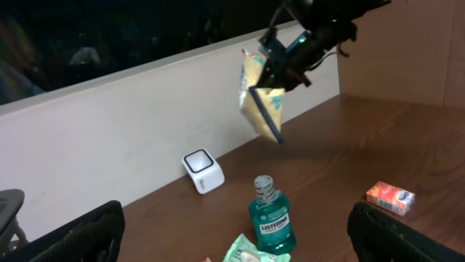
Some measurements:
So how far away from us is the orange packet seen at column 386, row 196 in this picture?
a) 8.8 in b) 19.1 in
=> b
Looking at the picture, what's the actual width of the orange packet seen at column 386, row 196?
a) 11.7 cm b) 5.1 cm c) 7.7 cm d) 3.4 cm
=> b
